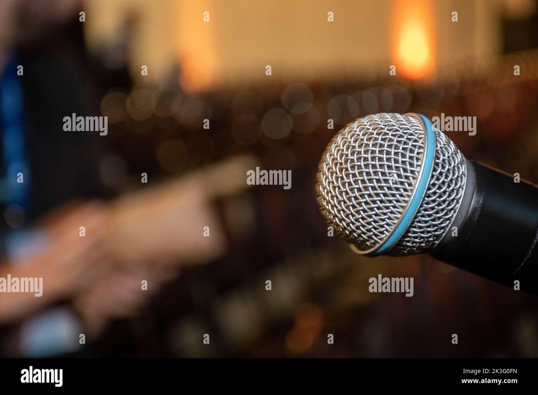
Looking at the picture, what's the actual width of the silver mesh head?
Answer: Around 5.1 centimetres across.
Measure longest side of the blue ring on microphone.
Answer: 4.9 centimetres.
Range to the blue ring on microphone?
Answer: The camera is 29.1 centimetres from the blue ring on microphone.
